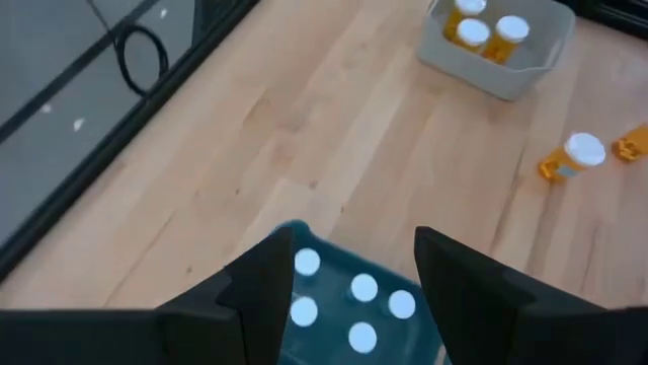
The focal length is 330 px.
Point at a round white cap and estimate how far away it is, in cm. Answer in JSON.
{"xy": [362, 339], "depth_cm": 31.0}
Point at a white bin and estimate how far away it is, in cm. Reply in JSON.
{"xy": [507, 80], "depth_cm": 47.1}
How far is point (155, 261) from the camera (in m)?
0.39
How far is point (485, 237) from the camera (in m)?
0.42
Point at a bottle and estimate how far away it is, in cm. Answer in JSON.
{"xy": [577, 156], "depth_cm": 39.8}
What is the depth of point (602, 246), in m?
0.42
